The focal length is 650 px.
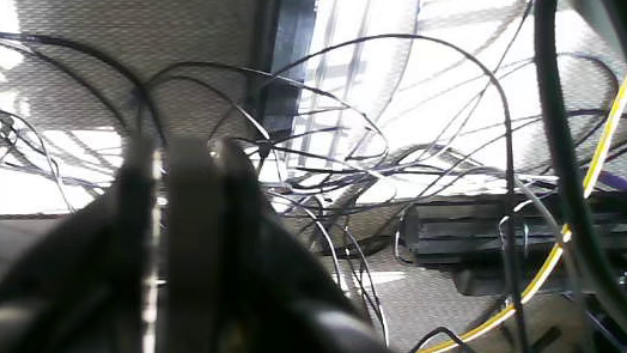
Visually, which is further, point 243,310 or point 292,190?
point 292,190

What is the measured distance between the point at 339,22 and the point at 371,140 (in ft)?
0.572

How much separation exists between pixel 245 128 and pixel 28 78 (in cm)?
23.3

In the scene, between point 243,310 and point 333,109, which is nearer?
point 243,310

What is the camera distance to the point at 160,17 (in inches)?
24.05

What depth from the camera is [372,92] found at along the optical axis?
28.10 inches

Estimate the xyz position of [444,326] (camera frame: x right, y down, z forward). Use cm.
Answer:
(18.5, 22.2, 100.2)

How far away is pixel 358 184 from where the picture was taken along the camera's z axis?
801 mm

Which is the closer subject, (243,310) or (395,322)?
(243,310)

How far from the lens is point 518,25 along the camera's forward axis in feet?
2.328

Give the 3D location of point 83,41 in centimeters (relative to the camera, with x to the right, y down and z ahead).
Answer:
(-22.4, -13.3, 61.5)

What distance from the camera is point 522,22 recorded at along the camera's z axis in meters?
0.709

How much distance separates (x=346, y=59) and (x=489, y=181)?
0.901 ft

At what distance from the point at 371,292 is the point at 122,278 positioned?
871 millimetres

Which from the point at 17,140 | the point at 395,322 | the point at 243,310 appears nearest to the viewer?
the point at 243,310

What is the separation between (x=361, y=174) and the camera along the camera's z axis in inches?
31.01

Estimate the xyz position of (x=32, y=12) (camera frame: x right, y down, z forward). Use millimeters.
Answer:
(-265, -157, 590)

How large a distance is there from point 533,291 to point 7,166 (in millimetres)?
701

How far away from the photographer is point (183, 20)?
61.8 centimetres

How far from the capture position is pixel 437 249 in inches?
35.13

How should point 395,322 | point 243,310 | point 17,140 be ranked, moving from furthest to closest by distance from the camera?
point 395,322 > point 17,140 > point 243,310

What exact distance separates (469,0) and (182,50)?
0.907 feet

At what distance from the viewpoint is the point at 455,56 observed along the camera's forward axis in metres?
0.716
